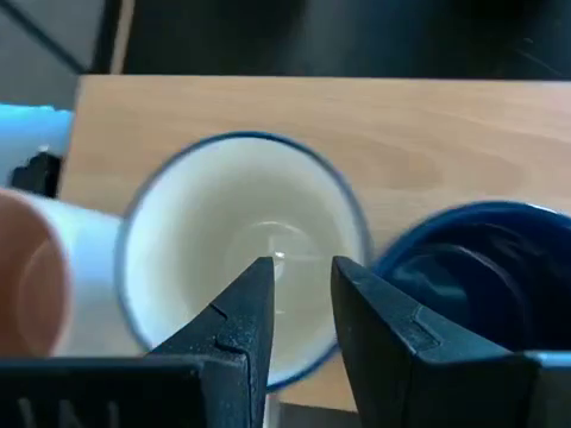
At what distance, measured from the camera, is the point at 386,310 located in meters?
0.075

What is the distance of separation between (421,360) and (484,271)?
167mm

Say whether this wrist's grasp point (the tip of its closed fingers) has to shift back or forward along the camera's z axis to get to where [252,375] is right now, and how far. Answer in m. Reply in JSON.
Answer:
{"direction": "back", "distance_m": 0.047}

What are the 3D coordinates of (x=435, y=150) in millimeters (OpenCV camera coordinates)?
(89, -38, 233)

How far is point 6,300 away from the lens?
22.1 cm

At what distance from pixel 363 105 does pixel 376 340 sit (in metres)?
0.194

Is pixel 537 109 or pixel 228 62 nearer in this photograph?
pixel 537 109

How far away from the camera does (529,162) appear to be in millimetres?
226

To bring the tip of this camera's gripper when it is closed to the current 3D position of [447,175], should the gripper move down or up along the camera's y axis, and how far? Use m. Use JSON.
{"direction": "up", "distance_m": 0.041}

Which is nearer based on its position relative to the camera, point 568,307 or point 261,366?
point 261,366

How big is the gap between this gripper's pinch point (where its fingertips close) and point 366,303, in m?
0.031

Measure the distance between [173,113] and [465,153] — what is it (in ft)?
0.605

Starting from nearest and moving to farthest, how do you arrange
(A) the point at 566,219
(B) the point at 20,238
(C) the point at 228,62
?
(A) the point at 566,219 → (B) the point at 20,238 → (C) the point at 228,62

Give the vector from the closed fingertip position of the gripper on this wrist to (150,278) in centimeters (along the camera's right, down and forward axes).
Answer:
(-5.6, 0.5, 2.8)

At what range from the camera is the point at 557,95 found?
9.22 inches

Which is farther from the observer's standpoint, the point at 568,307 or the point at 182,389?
the point at 568,307

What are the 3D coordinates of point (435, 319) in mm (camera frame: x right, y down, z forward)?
(27, 19, 70)

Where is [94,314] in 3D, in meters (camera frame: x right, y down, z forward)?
(-0.079, 0.041, 0.156)

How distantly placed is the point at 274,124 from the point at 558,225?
161mm

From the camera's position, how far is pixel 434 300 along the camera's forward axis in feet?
0.694

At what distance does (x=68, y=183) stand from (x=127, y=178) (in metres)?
0.043

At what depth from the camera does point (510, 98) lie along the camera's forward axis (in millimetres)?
236

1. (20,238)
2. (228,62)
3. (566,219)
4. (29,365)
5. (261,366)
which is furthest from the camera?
(228,62)

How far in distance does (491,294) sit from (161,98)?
0.763 ft

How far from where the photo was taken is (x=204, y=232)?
6.19 inches

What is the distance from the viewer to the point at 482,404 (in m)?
0.046

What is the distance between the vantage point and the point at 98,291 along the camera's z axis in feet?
0.522
